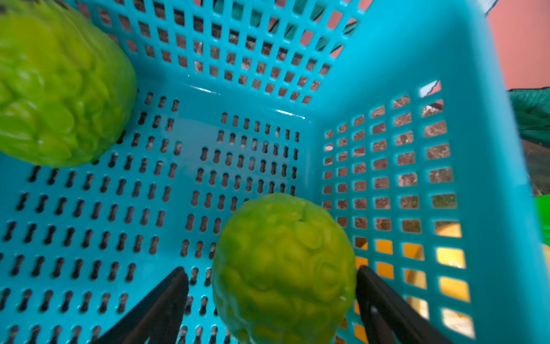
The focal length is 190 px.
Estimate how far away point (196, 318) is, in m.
0.118
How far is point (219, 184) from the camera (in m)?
0.139
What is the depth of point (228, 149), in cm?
14.7
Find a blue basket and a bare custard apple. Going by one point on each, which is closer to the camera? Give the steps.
Blue basket: pixel (386, 74), depth ≈ 11.4 cm
Bare custard apple: pixel (282, 238), depth ≈ 8.0 cm
Comparison: 8.0 < 11.4
Closer: bare custard apple
